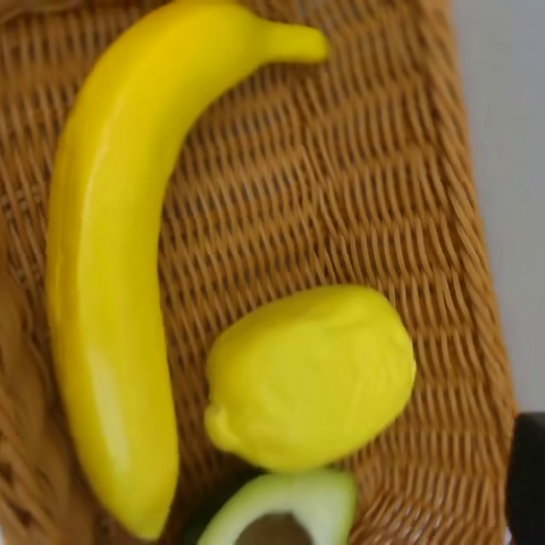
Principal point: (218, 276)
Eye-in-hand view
Taking the point where the gripper's fingers meet when closed as the origin, give the x, y, z location of the halved avocado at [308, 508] in mm along the camera axes, x forward, y right, z down. -> (133, 27, 54)
Report x, y, z in mm for the banana, relative to the camera, with axes x forward, y right, z down. -> (207, -24, -54)
Suppose the fingertips of the gripper sit at the origin. Along the camera axes, x forward, y right, z down, where is the lemon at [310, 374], in mm? -> (101, 24, 1)
